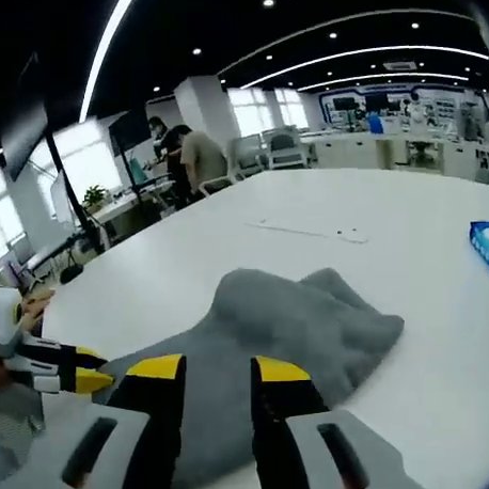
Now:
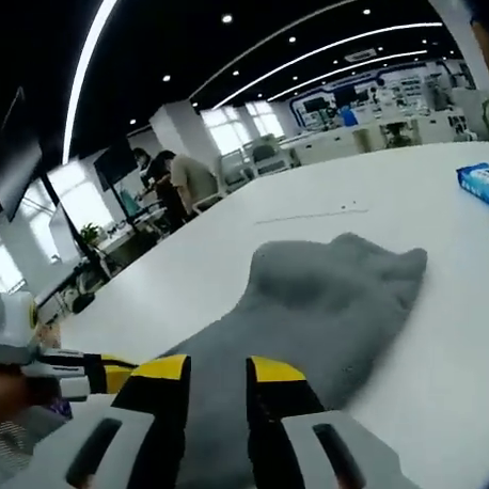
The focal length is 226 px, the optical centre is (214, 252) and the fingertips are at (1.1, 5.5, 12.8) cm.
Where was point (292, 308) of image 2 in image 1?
[244, 343]
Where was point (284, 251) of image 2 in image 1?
[254, 284]
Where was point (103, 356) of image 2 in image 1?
[77, 349]
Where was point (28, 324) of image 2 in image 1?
[12, 322]
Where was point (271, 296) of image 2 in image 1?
[228, 325]
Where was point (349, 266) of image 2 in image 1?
[315, 315]
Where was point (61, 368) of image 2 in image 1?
[37, 365]
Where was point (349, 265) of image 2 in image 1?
[315, 314]
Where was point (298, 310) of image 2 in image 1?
[249, 348]
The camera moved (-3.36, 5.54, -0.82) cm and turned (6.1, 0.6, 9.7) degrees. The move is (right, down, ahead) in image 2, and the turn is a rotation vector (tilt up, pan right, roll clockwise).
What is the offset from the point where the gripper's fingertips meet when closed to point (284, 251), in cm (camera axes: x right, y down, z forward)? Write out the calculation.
Same point in image 1: (254, 284)
Lens distortion: small
Corrected for the turn = (254, 284) rotated by (-6.1, -0.6, -9.7) degrees = (259, 302)
Shift in y = 302 - 251 = 51 px
Pixels from centre = 302 - 252 = 50 px
Depth = (focal length * move down - pixels from centre * move ahead) / shift = (226 * 5.54 - 50 * (-0.82)) / 51 = (1252.04 - (-41)) / 51 = 1293.04 / 51 = 25.4 cm
Right of the camera: about 8.1 cm
Down from the camera: about -0.2 cm
From the fingertips = (right, down, depth) - fingertips = (8.1, -0.2, 25.4) - (1.1, 5.5, 12.8) = (7.0, -5.7, 12.6) cm
Between the fingers? no
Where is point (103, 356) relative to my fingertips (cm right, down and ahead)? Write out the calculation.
Same point in image 1: (77, 349)
Lens distortion: too large to triangulate
Depth: about 22.3 cm
Right of the camera: about -13.2 cm
Down from the camera: about 12.2 cm
From the fingertips = (right, down, depth) - fingertips = (-13.2, 12.2, 22.3) - (1.1, 5.5, 12.8) = (-14.3, 6.7, 9.5) cm
Between the fingers? no
